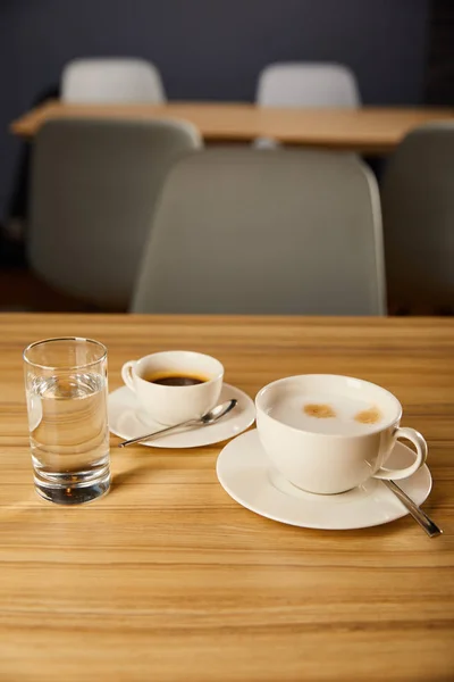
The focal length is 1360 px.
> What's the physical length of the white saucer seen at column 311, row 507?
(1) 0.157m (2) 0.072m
1
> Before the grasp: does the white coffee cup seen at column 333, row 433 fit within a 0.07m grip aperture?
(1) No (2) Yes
1
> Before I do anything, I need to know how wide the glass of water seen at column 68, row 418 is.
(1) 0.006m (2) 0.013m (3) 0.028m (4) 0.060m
4
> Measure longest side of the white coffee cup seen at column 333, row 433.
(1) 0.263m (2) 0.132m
2
